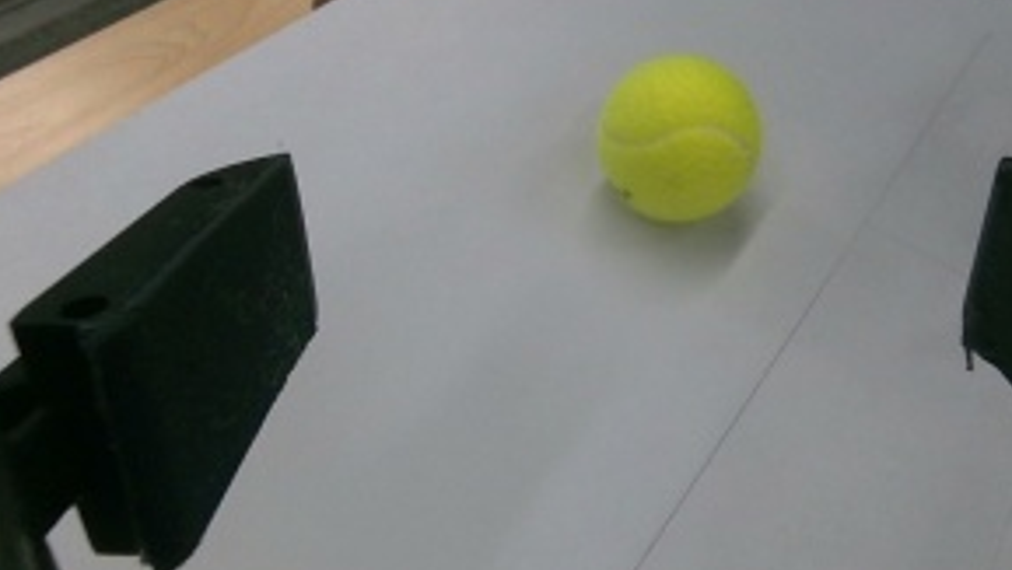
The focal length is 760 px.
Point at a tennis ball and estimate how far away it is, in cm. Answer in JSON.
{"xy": [681, 124], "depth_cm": 28.2}
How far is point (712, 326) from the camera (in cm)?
29.5
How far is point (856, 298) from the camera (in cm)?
30.8
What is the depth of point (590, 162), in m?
0.35
